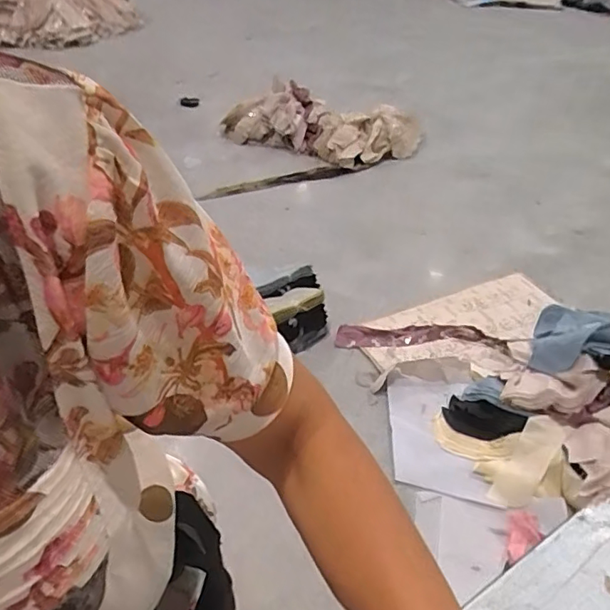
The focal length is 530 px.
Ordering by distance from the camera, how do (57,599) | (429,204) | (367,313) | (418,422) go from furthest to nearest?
(429,204) → (367,313) → (418,422) → (57,599)

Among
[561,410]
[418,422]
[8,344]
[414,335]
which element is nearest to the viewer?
[8,344]

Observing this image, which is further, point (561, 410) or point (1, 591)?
point (561, 410)

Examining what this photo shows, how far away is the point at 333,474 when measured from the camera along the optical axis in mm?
307

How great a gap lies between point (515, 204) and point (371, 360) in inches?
31.54

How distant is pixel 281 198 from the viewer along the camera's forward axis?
5.298ft

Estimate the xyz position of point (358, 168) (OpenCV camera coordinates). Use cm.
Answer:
(17.7, -44.9, 171.8)

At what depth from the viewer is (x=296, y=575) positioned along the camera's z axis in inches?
31.36

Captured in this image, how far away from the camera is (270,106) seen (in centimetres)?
183.6

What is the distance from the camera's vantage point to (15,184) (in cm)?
17.4

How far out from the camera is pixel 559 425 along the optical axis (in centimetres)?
88.3

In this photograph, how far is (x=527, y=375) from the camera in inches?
37.77

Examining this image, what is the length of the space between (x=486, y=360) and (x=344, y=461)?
894 mm

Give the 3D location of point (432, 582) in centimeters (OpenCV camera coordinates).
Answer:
(6.8, 14.7, 28.5)

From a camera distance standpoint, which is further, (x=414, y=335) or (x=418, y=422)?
(x=414, y=335)

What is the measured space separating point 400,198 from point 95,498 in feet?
5.01

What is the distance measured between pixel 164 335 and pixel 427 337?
0.98 metres

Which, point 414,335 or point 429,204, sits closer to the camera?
point 414,335

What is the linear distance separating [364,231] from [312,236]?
0.16 metres

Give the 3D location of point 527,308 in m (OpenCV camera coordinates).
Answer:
(0.525, 0.009, 1.237)

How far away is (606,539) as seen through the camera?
14.95 inches

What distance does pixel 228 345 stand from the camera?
25.2 centimetres

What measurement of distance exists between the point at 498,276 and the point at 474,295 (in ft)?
0.33
